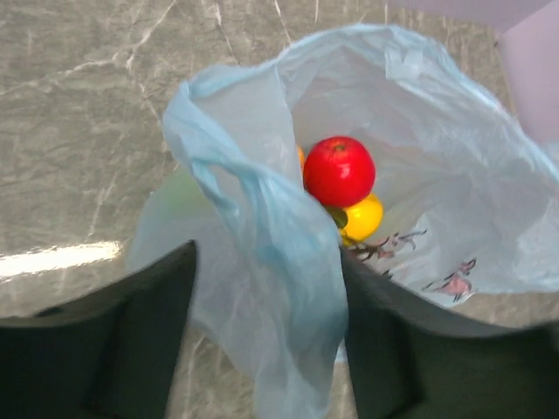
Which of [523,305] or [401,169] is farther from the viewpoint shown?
[523,305]

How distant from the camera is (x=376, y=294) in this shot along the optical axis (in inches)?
3.57

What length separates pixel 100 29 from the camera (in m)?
0.38

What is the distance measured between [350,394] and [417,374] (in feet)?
1.43

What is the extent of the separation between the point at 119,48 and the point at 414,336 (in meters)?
0.44

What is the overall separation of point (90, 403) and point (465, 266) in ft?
1.07

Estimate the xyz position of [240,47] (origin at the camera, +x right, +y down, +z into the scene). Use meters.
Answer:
(-0.051, -0.223, 0.462)

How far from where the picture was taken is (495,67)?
0.75 meters

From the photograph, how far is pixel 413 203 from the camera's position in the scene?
0.39 meters

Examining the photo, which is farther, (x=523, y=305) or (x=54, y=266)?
(x=523, y=305)

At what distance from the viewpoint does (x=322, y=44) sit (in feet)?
0.66

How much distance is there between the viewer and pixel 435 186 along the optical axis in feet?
1.19

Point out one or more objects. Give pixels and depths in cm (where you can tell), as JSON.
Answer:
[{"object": "red fruit", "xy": [340, 170], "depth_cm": 35.6}, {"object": "bag", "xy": [279, 289]}]

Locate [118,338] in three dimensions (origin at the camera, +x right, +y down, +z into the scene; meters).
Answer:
(-0.037, 0.030, 0.079)

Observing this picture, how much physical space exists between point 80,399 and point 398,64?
0.792 ft

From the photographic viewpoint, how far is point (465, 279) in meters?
0.32

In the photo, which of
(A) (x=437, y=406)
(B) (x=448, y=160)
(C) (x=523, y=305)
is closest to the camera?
(A) (x=437, y=406)

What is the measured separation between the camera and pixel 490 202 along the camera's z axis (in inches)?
11.69
